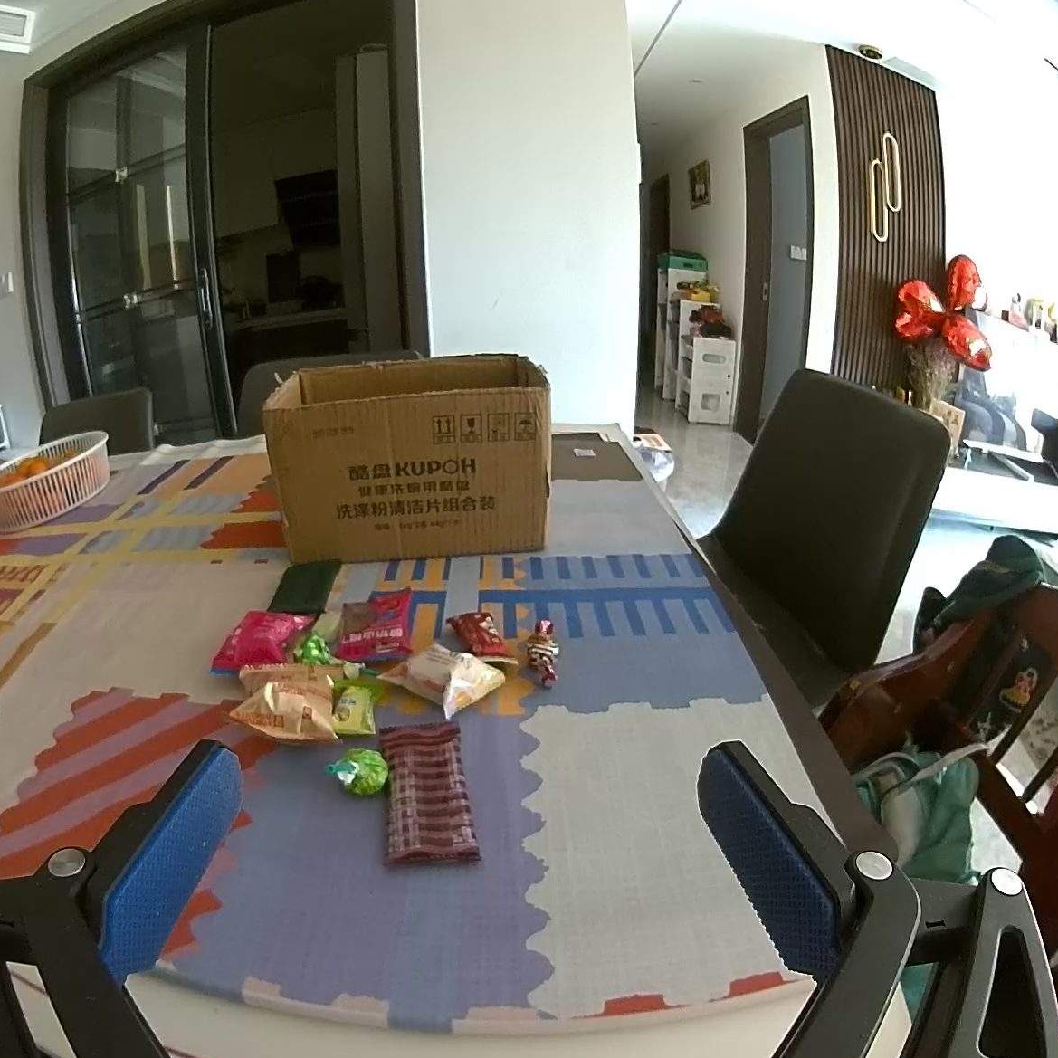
**Question:** If only a small patch of counter is free, is the open cardboard box seen at (x=414, y=490) the better one to put there rather than the dark red striped packet seen at (x=429, y=793)?
**Answer:** No

**Question:** In a smallest-to-largest lineup, would putting the dark red striped packet seen at (x=429, y=793) before the open cardboard box seen at (x=414, y=490) be a mistake?
**Answer:** No

